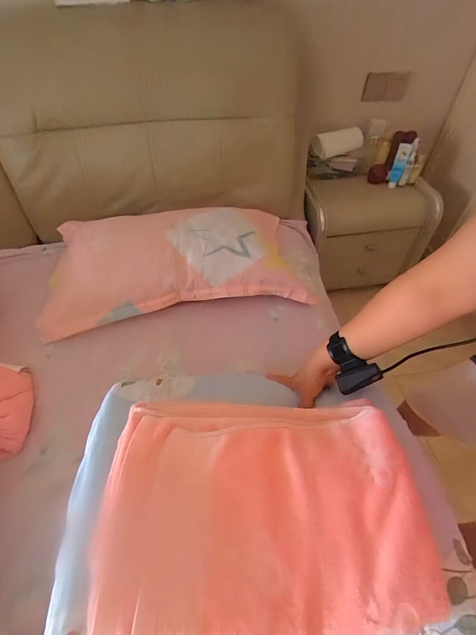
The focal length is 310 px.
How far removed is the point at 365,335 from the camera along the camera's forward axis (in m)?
0.488

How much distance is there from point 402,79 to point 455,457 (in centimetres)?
146.2

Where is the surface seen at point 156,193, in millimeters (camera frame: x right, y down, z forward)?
(-284, -433, 1063)

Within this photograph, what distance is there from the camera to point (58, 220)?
3.772 ft

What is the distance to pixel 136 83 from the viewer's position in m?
1.003

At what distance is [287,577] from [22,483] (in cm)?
54.2

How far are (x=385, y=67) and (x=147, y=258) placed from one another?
3.957ft

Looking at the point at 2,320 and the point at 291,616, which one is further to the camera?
the point at 2,320

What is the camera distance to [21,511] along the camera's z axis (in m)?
0.567

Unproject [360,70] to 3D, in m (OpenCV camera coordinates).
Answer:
(0.453, -0.916, 1.125)

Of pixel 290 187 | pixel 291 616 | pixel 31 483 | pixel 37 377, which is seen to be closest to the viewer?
pixel 291 616

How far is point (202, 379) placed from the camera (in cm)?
58.6

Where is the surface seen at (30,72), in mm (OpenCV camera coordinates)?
(-642, -759, 944)

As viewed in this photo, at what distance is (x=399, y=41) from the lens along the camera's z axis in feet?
3.632

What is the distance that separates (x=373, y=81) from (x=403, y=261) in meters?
0.736

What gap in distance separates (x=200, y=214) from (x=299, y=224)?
445 mm

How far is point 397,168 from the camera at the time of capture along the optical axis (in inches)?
47.38

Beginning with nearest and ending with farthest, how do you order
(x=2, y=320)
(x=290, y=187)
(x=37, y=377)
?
1. (x=37, y=377)
2. (x=2, y=320)
3. (x=290, y=187)

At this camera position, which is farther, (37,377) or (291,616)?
(37,377)

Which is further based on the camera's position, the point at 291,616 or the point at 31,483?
the point at 31,483

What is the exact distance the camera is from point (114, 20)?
29.10 inches

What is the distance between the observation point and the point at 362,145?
1275mm

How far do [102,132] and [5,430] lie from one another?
0.816 metres
